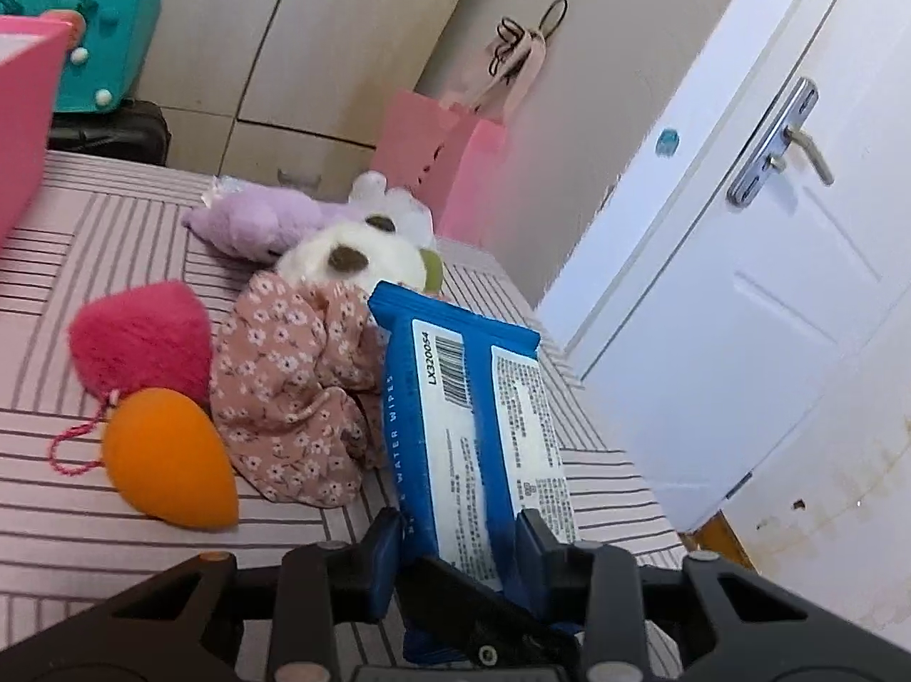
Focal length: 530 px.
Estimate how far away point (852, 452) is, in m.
1.075
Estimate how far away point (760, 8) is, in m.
0.421
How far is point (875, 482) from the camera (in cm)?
101.0
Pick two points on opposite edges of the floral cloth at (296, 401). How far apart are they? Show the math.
Actual size ≈ 8.0 cm
Edge pixels: (294, 501), (299, 286)
Apparent size = √((299 − 294)² + (501 − 286)²) = 215 px
